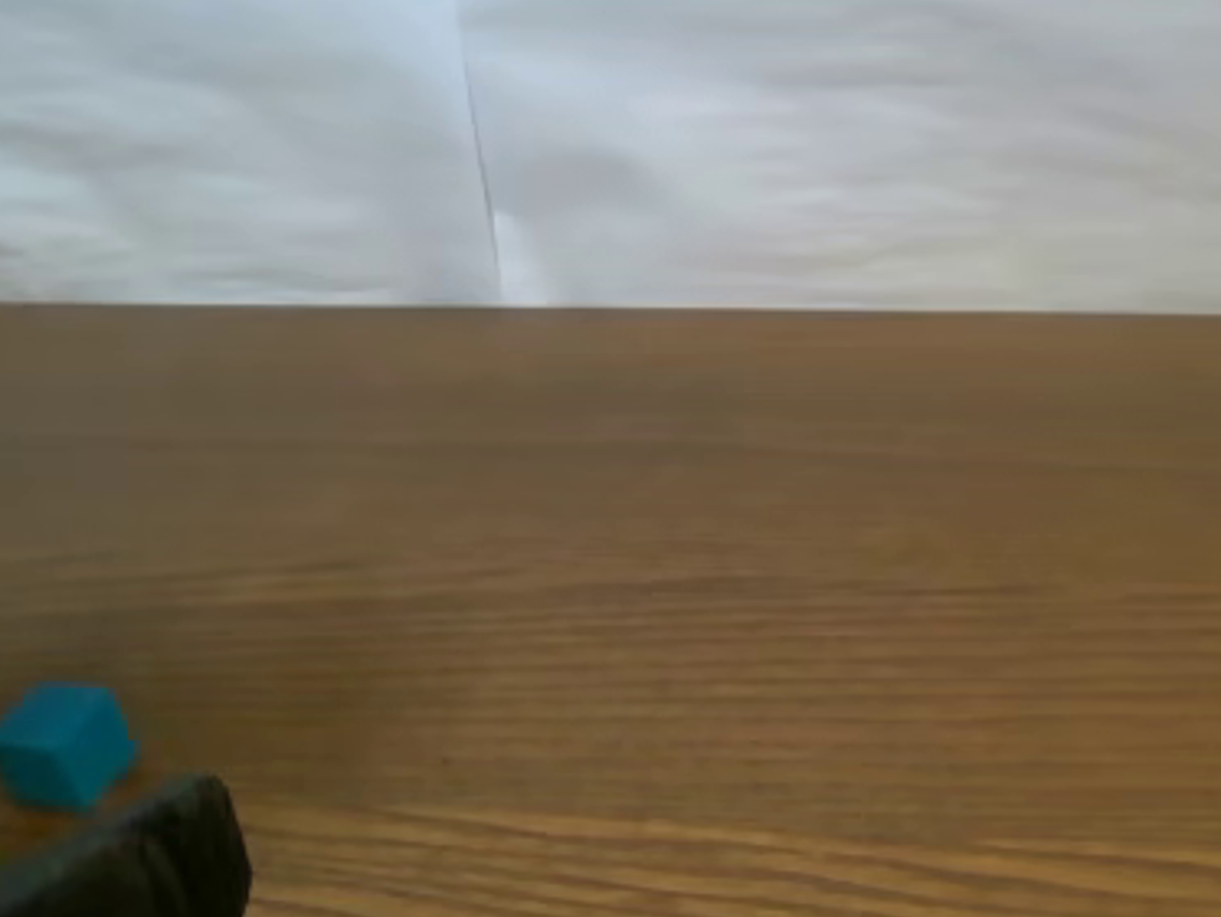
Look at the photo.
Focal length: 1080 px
<question>For grasp planning: is the width of the small blue cube seen at (60, 751) less than 2.2cm?</question>
<answer>no</answer>
<question>Which way, right or left, should the small blue cube seen at (60, 751) be shifted to be centred horizontally in the image?</question>
<answer>right</answer>
